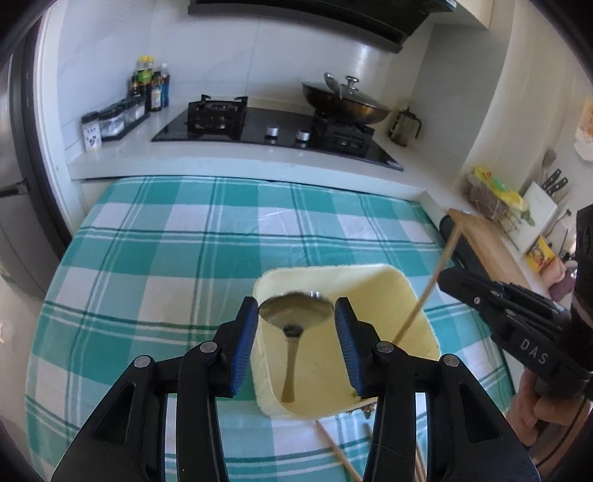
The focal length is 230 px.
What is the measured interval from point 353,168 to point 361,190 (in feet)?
0.207

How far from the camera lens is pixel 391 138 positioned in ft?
3.049

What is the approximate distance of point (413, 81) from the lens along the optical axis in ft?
2.630

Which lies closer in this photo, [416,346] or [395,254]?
[416,346]

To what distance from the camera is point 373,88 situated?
2.761 feet

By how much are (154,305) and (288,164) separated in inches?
15.64

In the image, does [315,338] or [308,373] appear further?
[315,338]

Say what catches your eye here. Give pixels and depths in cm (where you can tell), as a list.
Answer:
- spoon (295, 315)
- cream bin (400, 293): 22.1 cm
- checked counter (148, 260): 30.8 cm

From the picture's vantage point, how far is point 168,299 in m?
0.275

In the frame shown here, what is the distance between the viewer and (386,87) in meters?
0.834

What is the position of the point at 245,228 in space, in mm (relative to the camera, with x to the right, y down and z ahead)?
(-86, -30, 401)

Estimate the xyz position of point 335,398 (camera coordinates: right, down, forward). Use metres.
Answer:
(0.049, 0.180, 0.223)

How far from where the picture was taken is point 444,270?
14.8 centimetres

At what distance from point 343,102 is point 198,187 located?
455 mm

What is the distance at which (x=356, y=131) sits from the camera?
675 mm

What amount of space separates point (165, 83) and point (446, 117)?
1.152 m

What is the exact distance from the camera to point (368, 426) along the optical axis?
0.207 metres

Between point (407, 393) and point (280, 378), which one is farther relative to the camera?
point (280, 378)
